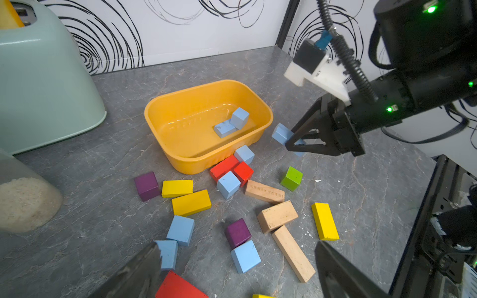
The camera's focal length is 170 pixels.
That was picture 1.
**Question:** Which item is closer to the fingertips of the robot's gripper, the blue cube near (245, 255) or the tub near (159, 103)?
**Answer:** The blue cube

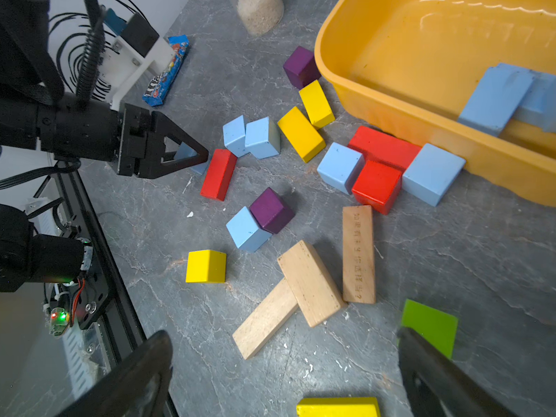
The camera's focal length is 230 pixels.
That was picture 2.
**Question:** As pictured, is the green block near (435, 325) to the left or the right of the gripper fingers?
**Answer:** Right

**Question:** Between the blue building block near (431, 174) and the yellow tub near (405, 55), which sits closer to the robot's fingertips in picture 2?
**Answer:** The blue building block

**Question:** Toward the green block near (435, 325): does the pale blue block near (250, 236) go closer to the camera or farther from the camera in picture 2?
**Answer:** Closer

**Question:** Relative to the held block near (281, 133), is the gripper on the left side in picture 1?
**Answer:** Yes

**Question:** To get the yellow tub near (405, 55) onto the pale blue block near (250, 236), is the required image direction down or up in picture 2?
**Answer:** Down

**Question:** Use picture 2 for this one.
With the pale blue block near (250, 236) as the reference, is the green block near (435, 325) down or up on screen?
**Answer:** Down

